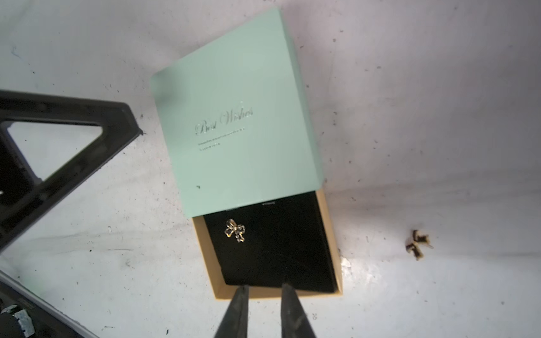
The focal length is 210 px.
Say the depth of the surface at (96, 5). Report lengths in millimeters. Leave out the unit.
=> 200
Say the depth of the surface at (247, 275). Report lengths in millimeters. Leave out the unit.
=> 152
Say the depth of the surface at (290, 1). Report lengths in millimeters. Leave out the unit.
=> 143
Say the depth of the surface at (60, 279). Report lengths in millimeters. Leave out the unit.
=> 265
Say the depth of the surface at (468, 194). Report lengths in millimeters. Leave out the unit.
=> 120
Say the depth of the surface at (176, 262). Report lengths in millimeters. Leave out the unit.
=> 199
